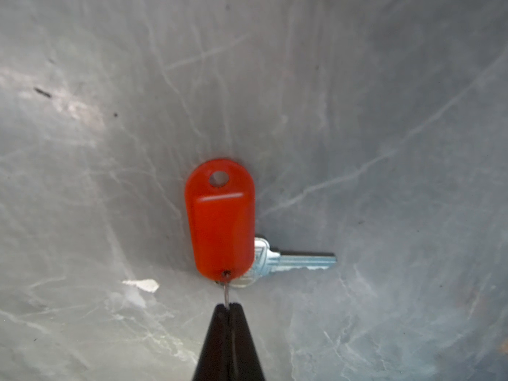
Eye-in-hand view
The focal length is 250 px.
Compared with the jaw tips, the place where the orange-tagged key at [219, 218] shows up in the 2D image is higher.
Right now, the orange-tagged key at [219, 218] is 41 millimeters from the gripper tips.
